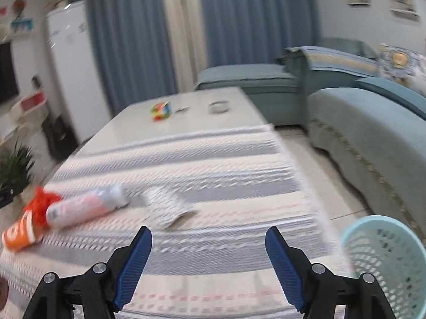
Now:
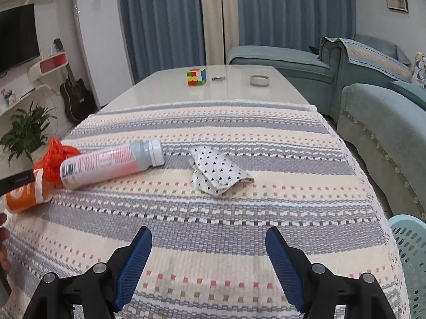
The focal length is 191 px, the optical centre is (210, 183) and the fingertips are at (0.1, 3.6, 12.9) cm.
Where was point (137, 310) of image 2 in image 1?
out of view
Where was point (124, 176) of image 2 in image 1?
[98, 217]
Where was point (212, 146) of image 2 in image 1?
[164, 185]
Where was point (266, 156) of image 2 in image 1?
[211, 188]
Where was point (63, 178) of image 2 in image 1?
[49, 222]
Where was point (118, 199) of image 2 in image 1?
[93, 237]
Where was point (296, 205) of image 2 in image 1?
[232, 230]
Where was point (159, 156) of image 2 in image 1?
[121, 199]
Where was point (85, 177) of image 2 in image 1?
[66, 220]
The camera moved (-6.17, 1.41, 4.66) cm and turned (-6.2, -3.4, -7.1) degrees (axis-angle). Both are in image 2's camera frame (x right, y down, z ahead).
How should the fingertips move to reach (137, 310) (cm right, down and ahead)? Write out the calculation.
In image 1: out of view, so can't triangulate
Depth by eye: about 13.6 cm
Right of the camera: about -6.7 cm
Down from the camera: about 11.6 cm
From the fingertips = (right, down, depth) - fingertips = (-6.7, 11.6, 13.6) - (0.1, 3.6, 12.9) = (-6.8, 8.0, 0.7) cm
If I closed now, would that point be between the fingertips? no
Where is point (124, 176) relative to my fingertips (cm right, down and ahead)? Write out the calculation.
In image 1: (98, 217)
Lens distortion: too large to triangulate
Depth by eye: about 27.1 cm
Right of the camera: about -13.1 cm
Down from the camera: about -1.0 cm
From the fingertips = (right, down, depth) - fingertips = (-13.1, -1.0, 27.1) - (0.1, 3.6, 12.9) = (-13.2, -4.6, 14.2) cm
If I closed now, would that point be between the fingertips? no
